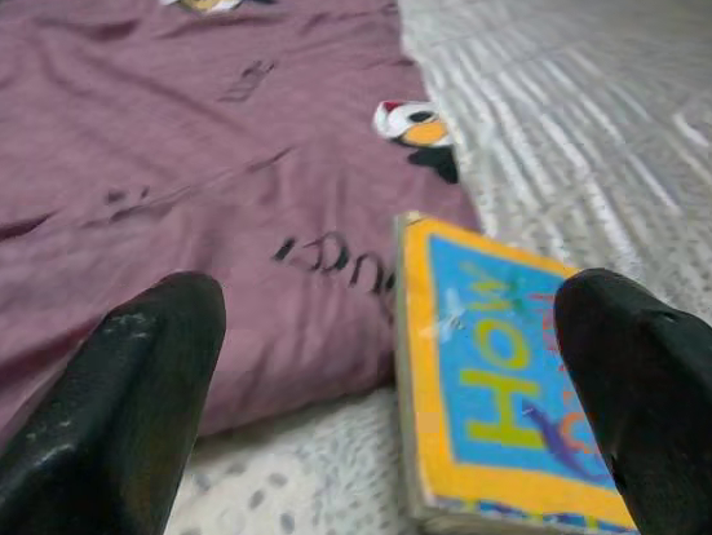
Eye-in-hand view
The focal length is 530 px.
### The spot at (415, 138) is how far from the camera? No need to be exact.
443 mm.

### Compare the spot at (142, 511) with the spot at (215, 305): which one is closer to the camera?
The spot at (142, 511).

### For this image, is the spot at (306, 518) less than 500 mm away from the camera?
Yep.

